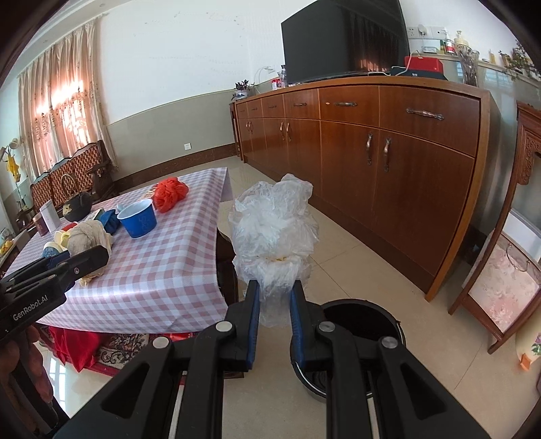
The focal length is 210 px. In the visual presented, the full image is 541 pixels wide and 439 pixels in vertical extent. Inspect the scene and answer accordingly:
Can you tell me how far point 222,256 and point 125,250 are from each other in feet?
1.638

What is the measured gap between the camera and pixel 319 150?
1.032 meters

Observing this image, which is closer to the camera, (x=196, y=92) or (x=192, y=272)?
(x=192, y=272)

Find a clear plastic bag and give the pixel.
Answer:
[276,230]

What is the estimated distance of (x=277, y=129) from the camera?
137.3cm

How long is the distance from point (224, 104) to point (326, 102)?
6.900 feet

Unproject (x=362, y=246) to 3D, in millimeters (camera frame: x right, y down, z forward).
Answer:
(438, 65, 954)

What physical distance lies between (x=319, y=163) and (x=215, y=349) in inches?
44.58

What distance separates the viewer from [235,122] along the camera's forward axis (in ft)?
7.370

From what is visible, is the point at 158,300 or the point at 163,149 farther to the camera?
the point at 163,149

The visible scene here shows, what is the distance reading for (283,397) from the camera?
0.452m

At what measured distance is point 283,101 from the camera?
45.38 inches

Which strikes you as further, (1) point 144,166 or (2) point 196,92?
(1) point 144,166

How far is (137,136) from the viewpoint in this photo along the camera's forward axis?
2.099 m

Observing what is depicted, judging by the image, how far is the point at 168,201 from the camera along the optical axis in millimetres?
428

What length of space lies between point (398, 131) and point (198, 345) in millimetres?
783

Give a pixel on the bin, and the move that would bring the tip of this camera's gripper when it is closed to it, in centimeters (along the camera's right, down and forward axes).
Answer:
(365, 321), offset (22.7, 18.1, 31.4)

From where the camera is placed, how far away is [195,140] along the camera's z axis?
2.487m

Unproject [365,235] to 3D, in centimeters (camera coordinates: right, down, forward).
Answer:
(44.4, 1.3, 93.1)
